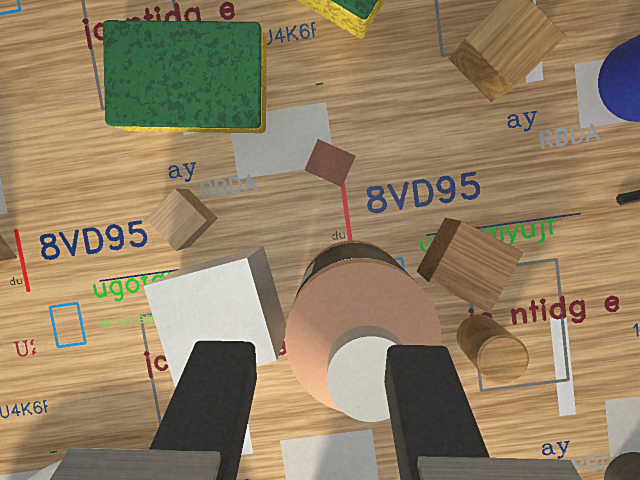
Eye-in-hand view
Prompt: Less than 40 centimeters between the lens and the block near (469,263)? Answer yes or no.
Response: yes

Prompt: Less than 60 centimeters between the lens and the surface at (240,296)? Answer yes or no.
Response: yes

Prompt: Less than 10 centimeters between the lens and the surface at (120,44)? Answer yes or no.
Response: no

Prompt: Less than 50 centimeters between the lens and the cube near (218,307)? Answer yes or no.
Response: yes

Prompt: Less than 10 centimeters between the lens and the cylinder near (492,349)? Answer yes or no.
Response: no

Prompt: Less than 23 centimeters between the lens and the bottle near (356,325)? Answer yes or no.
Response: yes

